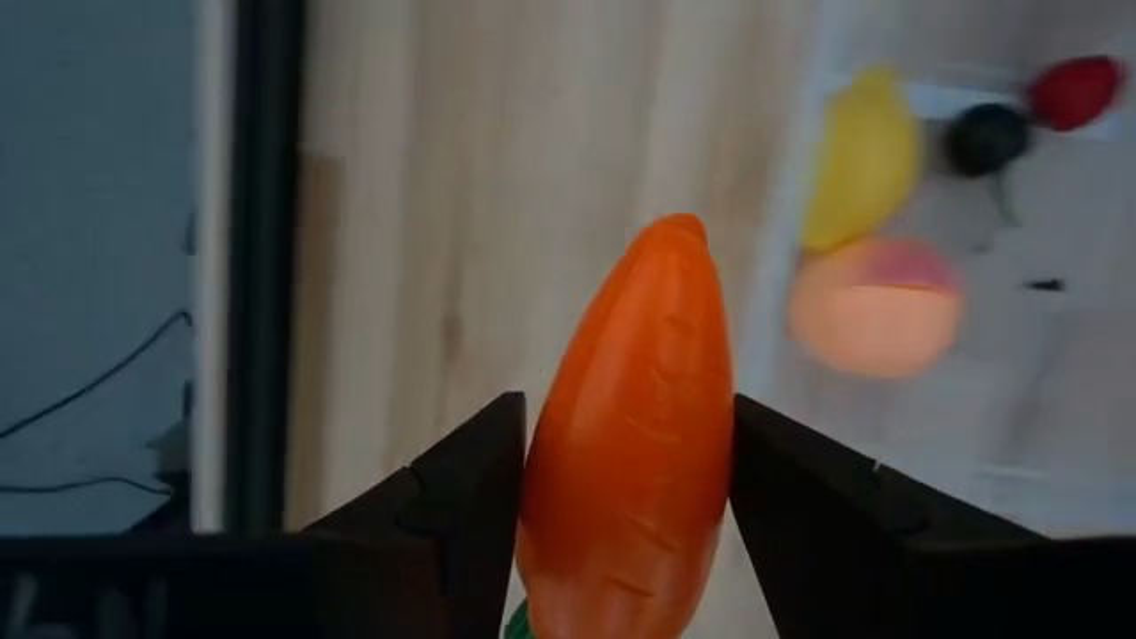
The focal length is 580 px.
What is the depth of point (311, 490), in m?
0.234
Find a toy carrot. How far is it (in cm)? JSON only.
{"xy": [629, 455], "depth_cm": 8.2}
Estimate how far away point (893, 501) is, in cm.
6.4
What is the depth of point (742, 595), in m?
0.244
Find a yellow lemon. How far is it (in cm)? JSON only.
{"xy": [870, 162], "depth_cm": 17.1}
